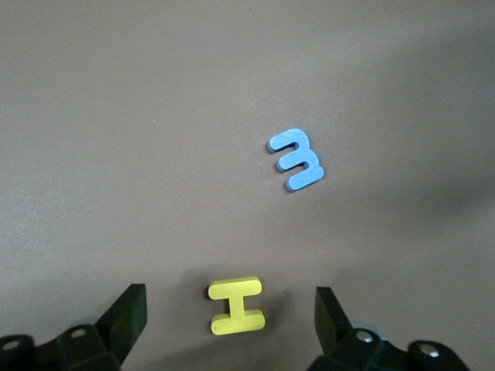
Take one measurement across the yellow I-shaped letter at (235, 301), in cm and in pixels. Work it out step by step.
Real span ≈ 3.0 cm
Edges: (233, 279), (238, 331)
Span in the image = √((238 - 233)² + (331 - 279)²) = 52 px
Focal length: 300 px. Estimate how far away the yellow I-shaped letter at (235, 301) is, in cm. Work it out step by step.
Distance = focal length · real span / span in the image = 300 · 3.0 / 52 = 17.3 cm
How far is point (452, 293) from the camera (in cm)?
19.8
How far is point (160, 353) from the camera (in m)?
0.176
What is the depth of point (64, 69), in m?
0.185
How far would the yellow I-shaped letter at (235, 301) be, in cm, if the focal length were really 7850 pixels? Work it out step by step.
Distance = focal length · real span / span in the image = 7850 · 3.0 / 52 = 452.9 cm
